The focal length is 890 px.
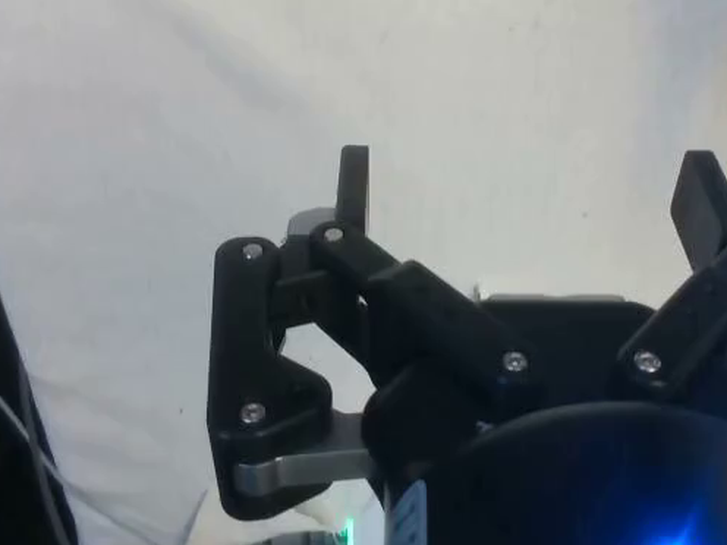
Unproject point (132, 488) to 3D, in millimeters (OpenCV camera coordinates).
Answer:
(-220, 207, 865)

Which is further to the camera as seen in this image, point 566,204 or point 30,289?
point 30,289

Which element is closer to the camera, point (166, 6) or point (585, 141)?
point (166, 6)

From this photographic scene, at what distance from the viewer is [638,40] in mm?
580

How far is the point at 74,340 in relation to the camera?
2.465ft

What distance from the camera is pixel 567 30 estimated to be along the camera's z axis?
57.8cm

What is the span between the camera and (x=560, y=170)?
2.107ft

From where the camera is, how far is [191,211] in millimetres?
671

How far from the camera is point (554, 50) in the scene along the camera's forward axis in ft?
1.926

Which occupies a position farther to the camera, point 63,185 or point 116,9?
point 63,185

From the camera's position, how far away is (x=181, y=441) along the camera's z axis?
0.825 metres

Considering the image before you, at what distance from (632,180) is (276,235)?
0.268 meters

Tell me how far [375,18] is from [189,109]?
14.3 cm

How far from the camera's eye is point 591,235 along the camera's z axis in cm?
67.6

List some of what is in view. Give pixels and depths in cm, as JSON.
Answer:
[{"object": "cloth", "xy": [522, 59], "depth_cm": 59.2}]

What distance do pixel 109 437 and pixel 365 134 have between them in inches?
15.38

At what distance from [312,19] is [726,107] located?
28.6cm

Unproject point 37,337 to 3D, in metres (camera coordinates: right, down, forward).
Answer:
(-0.267, 0.054, 0.750)
